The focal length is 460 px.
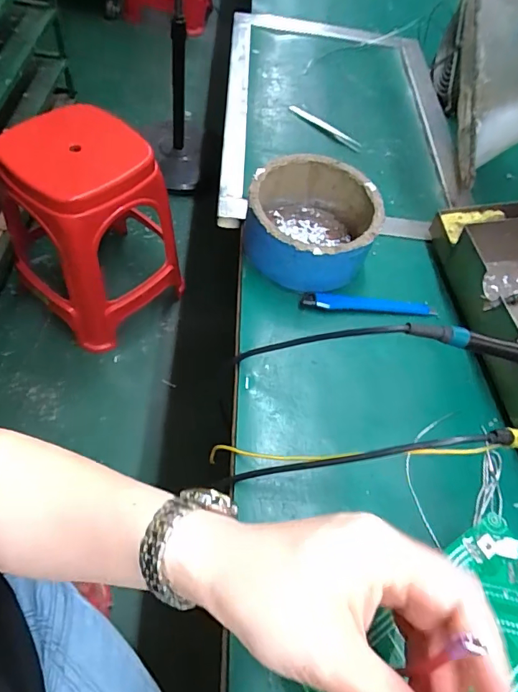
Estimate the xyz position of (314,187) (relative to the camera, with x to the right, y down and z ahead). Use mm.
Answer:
(56, -160, 470)

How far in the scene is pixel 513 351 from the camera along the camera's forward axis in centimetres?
34.5

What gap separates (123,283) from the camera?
52.80 inches

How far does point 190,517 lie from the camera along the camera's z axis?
0.232 m

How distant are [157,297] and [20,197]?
1.371 feet

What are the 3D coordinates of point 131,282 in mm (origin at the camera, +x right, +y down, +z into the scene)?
(-371, -184, 1347)

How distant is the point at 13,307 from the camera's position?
120.0 cm

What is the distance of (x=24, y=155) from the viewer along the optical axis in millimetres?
940

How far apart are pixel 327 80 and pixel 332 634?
66.7cm

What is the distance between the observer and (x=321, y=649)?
0.179 metres

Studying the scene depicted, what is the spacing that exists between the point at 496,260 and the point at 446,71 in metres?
0.336

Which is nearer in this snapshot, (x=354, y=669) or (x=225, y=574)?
(x=354, y=669)

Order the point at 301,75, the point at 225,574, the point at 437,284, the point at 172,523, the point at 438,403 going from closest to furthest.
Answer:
the point at 225,574
the point at 172,523
the point at 438,403
the point at 437,284
the point at 301,75

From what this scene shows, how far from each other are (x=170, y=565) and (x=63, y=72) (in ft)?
5.656

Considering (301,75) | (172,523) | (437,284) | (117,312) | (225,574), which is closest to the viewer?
(225,574)

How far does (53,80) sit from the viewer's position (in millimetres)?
1457

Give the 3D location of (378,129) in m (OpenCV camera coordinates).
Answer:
(0.152, -0.275, 0.587)

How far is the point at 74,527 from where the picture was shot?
0.244 meters

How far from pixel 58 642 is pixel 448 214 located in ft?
1.767

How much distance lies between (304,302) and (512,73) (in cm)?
27.8

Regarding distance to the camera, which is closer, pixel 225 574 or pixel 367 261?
pixel 225 574

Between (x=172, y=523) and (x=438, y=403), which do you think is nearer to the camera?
(x=172, y=523)

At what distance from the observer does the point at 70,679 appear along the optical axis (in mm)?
388
